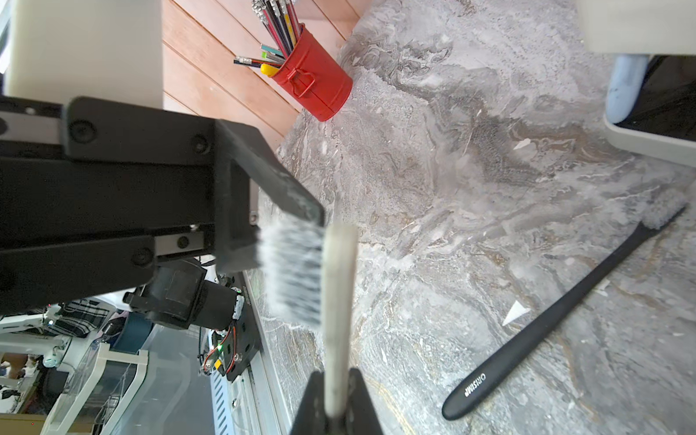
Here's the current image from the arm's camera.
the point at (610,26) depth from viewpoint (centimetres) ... 14
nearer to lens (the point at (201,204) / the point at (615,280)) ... point at (201,204)
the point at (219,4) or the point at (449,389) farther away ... point at (219,4)
